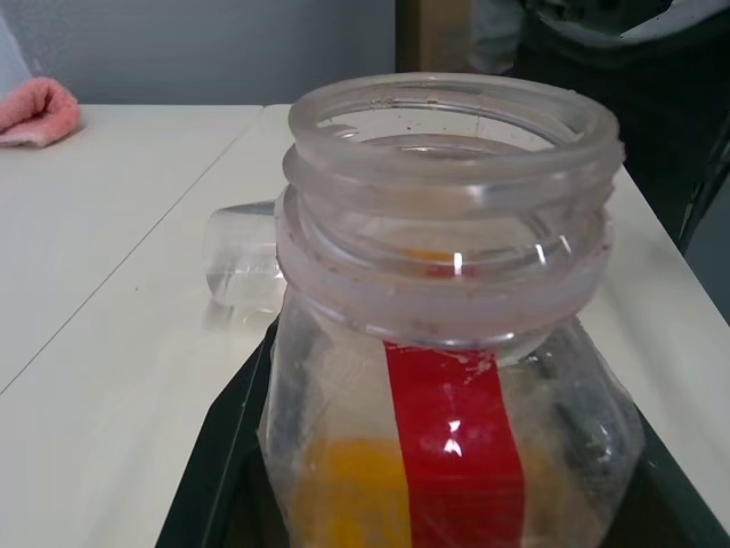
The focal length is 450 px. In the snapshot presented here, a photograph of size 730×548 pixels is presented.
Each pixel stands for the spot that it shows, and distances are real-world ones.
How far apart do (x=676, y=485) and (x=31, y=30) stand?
816 millimetres

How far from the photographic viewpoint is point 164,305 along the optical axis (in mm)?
281

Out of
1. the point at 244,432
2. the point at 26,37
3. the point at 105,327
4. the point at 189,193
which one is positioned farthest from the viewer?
the point at 26,37

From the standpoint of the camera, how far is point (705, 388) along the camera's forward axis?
8.71 inches

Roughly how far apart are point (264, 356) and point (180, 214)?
33.1cm

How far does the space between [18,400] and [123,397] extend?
56 millimetres

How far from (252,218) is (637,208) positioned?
257mm

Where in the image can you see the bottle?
[444,343]

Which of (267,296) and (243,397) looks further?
(267,296)

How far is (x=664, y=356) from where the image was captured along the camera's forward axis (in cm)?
23.7

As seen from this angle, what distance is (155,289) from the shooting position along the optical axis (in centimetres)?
29.3

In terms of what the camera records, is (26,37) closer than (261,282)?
No

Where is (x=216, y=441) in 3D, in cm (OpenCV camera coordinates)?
(-2.1, 2.3, 6.3)

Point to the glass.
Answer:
[242, 259]

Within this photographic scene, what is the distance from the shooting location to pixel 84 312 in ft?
0.92

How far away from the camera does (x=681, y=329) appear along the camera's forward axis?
0.25 m

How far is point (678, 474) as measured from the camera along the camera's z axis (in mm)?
63

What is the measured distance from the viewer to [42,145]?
19.69 inches

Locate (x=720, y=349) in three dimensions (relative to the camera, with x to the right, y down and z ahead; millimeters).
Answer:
(193, 40, 240)
